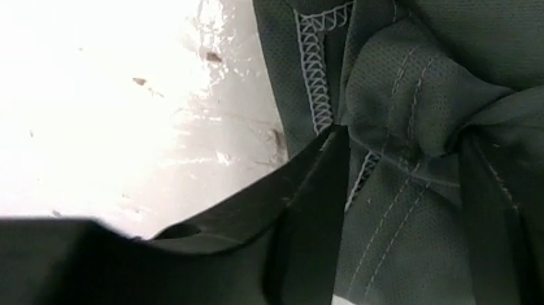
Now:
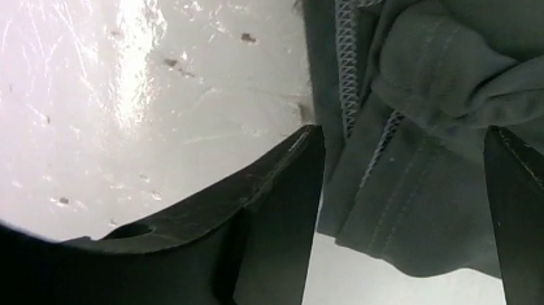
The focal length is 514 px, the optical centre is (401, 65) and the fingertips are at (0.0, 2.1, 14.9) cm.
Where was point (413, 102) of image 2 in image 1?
[389, 140]
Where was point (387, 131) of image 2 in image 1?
[364, 169]
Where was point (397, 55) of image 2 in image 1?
[367, 88]
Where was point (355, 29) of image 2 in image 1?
[321, 53]
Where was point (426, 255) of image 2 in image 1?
out of view
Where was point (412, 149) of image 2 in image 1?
[391, 192]
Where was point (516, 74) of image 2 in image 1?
[505, 108]
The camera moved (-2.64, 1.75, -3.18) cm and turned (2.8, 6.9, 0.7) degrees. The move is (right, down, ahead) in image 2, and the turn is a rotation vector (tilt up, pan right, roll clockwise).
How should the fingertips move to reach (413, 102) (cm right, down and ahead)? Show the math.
In image 1: (389, 140)
Lens distortion: small
Without the rotation = (389, 140) rotated by (-2.8, -6.9, -0.7) degrees = (327, 167)
Parallax in x = 327 − 413 = -86 px
Pixels from centre = 327 − 401 = -74 px
Depth = (focal length × move right − pixels from centre × move ahead) / parallax = (514 × (-2.64) − (-74) × (-3.18)) / (-86) = (-1356.96 − 235.32) / (-86) = -1592.28 / (-86) = 18.5 cm
Right of the camera = (x − centre x) × depth / focal length = (413 − 401) × 18.5 / 514 = 0.4 cm
Down from the camera = (y − centre y) × depth / focal length = (102 − 65) × 18.5 / 514 = 1.3 cm
Offset = (right, down, depth) − fingertips = (0.4, 1.3, 18.5) − (0.0, 2.1, 14.9) = (0.4, -0.8, 3.6) cm
Between the fingers? no
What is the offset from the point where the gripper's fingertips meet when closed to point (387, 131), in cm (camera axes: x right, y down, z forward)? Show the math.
In image 1: (364, 169)
Lens distortion: small
Without the rotation = (364, 169) rotated by (-2.8, -6.9, -0.7) degrees = (302, 198)
Parallax in x = 302 − 387 = -85 px
Pixels from centre = 302 − 401 = -99 px
Depth = (focal length × move right − pixels from centre × move ahead) / parallax = (514 × (-2.64) − (-99) × (-3.18)) / (-85) = (-1356.96 − 314.82) / (-85) = -1671.78 / (-85) = 19.7 cm
Right of the camera = (x − centre x) × depth / focal length = (387 − 401) × 19.7 / 514 = -0.5 cm
Down from the camera = (y − centre y) × depth / focal length = (131 − 65) × 19.7 / 514 = 2.5 cm
Offset = (right, down, depth) − fingertips = (-0.5, 2.5, 19.7) − (0.0, 2.1, 14.9) = (-0.5, 0.4, 4.8) cm
Between the fingers? no
